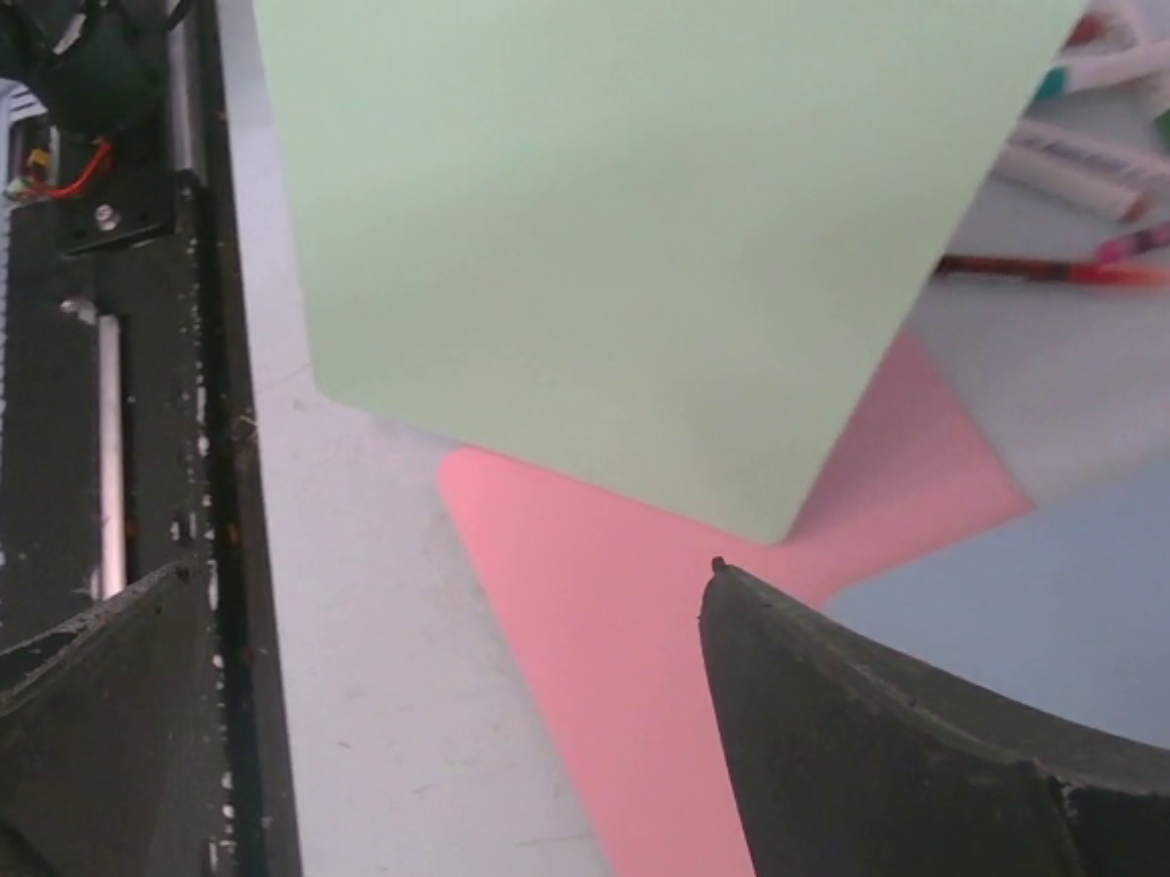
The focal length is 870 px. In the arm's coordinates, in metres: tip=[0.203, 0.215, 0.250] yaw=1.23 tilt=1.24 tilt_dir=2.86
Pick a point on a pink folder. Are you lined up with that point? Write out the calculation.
Pink folder: at (592, 563)
Where the gripper would land if lowered straight down: (553, 710)
Error right in the image ≈ 0.019 m
Error up in the image ≈ 0.063 m
Image right, in the arm's axes = (cos(yaw), sin(yaw)) = (cos(1.23), sin(1.23)) = (0.334, 0.942)
Image up, in the arm's axes = (-sin(yaw), cos(yaw)) = (-0.942, 0.334)
Move = error right × image right + error up × image up = 0.019 × (0.334, 0.942) + 0.063 × (-0.942, 0.334) = (-0.053, 0.039) m
New position = tip + move = (0.203, 0.215) + (-0.053, 0.039) = (0.150, 0.254) m
Length of the move = √((-0.053)² + 0.039²) = 0.066 m
Lined up (within 0.02 m)? 0.066 ≥ 0.02, so no
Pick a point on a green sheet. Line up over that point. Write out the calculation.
Green sheet: at (626, 192)
Where the gripper would land if lowered straight down: (553, 710)
Error right in the image ≈ 0.039 m
Error up in the image ≈ 0.143 m
Image right, in the arm's axes = (cos(yaw), sin(yaw)) = (cos(1.23), sin(1.23)) = (0.334, 0.942)
Image up, in the arm's axes = (-sin(yaw), cos(yaw)) = (-0.942, 0.334)
Move = error right × image right + error up × image up = 0.039 × (0.334, 0.942) + 0.143 × (-0.942, 0.334) = (-0.122, 0.084) m
New position = tip + move = (0.203, 0.215) + (-0.122, 0.084) = (0.081, 0.299) m
Length of the move = √((-0.122)² + 0.084²) = 0.148 m
Already lined up (within 0.02 m)? 0.148 ≥ 0.02, so no
